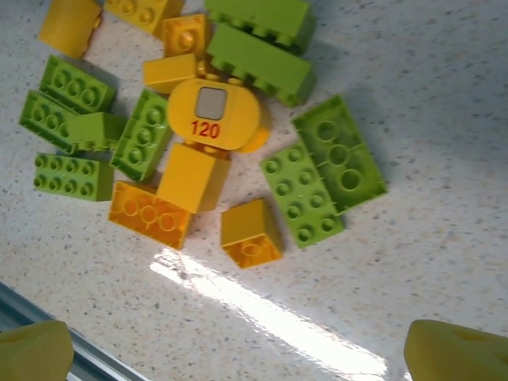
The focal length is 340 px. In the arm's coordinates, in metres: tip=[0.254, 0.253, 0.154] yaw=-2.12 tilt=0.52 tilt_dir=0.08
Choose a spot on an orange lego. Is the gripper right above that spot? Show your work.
Orange lego: pixel (138, 209)
Spot straight below the gripper: (304, 252)
Offset right in the picture ≈ -0.116 m
Offset up in the picture ≈ 0.030 m
Picture right, in the arm's axes = (cos(yaw), sin(yaw)) = (cos(-2.12), sin(-2.12)) = (-0.522, -0.853)
Picture up, in the arm's axes = (-sin(yaw), cos(yaw)) = (0.853, -0.522)
Move = offset right × picture right + offset up × picture up = -0.116 × (-0.522, -0.853) + 0.030 × (0.853, -0.522) = (0.086, 0.083) m
Target = tip + move = (0.254, 0.253) + (0.086, 0.083) = (0.340, 0.336) m
Length of the move = √(0.086² + 0.083²) = 0.120 m
Lined up (within 0.02 m)? 0.120 ≥ 0.02, so no
